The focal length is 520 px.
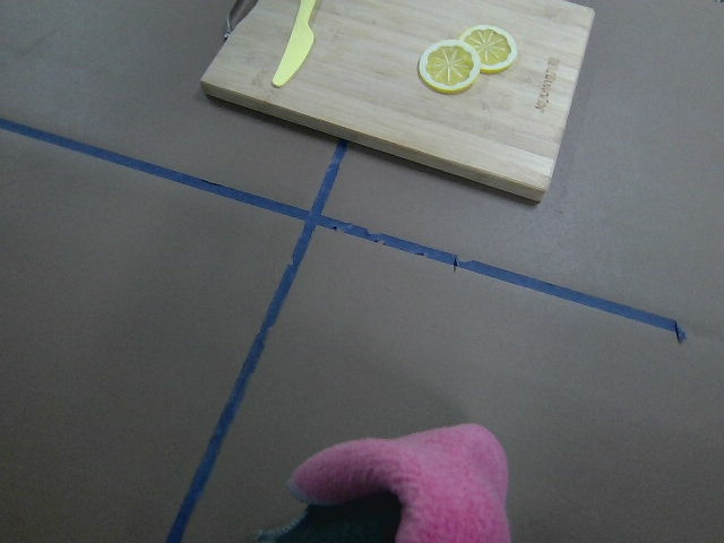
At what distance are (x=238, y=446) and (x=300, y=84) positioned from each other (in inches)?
12.62

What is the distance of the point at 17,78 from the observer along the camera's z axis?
501mm

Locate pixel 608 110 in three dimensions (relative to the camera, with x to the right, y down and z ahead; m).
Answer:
(0.235, -0.153, 0.501)

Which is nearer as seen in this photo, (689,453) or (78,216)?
(689,453)

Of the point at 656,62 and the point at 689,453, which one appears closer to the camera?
the point at 689,453

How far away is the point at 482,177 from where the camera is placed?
1.496 ft

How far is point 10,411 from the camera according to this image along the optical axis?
37.6cm

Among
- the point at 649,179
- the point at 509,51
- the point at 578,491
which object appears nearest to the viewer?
the point at 578,491

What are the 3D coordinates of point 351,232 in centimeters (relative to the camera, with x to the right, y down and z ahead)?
(-1.0, -3.2, 44.2)

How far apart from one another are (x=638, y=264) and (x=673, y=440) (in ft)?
0.46

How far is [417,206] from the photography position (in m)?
0.45

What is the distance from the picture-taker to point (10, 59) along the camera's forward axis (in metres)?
0.51

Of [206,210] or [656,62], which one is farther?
[656,62]

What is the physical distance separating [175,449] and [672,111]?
53.1cm

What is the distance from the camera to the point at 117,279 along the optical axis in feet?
1.38

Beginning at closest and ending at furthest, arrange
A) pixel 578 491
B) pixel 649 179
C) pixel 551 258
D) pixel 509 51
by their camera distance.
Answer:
1. pixel 578 491
2. pixel 551 258
3. pixel 649 179
4. pixel 509 51

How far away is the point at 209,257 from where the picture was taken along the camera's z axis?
1.408 feet

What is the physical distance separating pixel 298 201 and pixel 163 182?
11.9 cm

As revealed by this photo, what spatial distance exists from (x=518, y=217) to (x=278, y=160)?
0.22 metres

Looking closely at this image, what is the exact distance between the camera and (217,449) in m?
0.37

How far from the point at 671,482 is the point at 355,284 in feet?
0.88

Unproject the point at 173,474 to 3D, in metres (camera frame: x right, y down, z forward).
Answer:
(-0.131, 0.142, 0.362)

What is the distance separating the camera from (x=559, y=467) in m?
0.37
